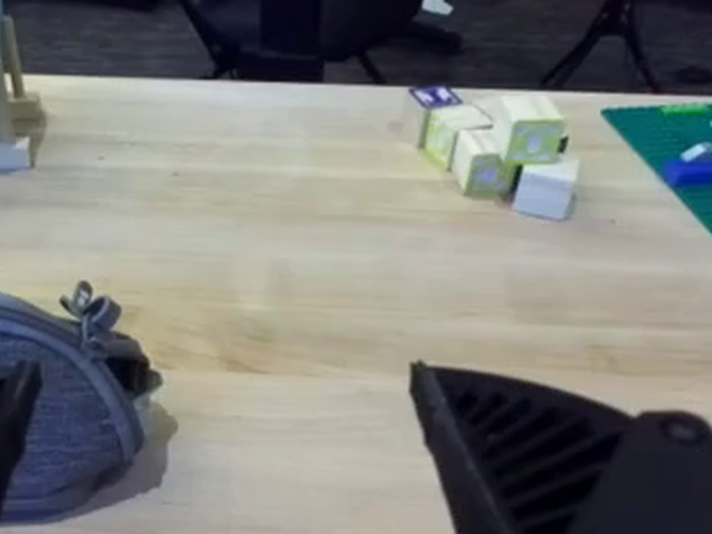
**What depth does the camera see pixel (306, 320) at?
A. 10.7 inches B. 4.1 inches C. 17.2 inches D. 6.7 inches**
C. 17.2 inches

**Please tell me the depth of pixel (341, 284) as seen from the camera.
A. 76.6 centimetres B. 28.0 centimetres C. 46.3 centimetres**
C. 46.3 centimetres

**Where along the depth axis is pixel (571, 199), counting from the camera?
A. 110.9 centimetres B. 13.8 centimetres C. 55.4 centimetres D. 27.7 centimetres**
C. 55.4 centimetres

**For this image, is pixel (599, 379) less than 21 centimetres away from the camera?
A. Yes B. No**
B. No

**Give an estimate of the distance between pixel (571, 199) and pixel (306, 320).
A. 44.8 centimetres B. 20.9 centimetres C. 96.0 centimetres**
B. 20.9 centimetres

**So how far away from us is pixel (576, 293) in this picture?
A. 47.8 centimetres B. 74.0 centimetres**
A. 47.8 centimetres

